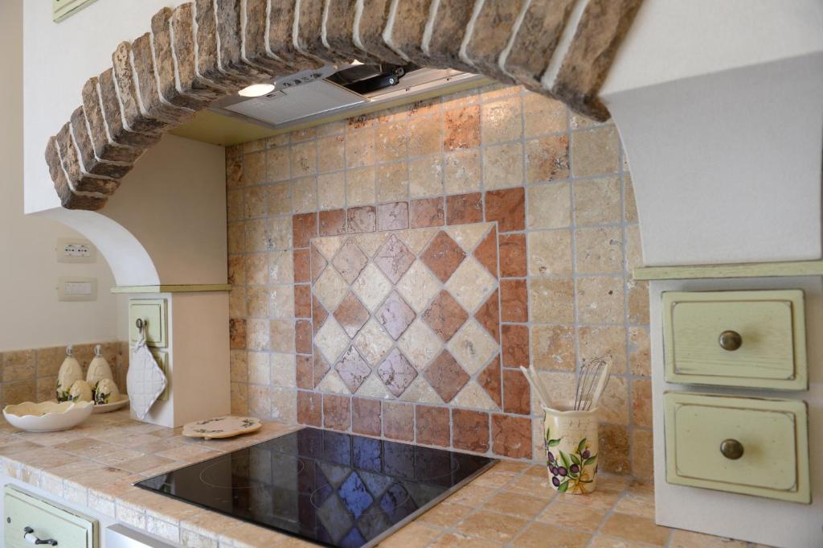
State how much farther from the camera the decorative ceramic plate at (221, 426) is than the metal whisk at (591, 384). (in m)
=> ~0.39 m.
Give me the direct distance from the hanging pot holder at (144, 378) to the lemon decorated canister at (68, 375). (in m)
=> ~0.34 m.
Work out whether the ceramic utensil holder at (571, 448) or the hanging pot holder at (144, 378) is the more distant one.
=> The hanging pot holder.
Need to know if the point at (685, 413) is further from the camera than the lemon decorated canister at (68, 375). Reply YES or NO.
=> NO.
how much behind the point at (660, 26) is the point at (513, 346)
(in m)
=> ~0.56 m.
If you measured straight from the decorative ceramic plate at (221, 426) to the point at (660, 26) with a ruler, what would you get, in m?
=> ~1.45 m.
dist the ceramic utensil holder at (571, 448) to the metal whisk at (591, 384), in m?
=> ~0.16 m.
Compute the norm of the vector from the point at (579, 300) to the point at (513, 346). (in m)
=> ~0.18 m.
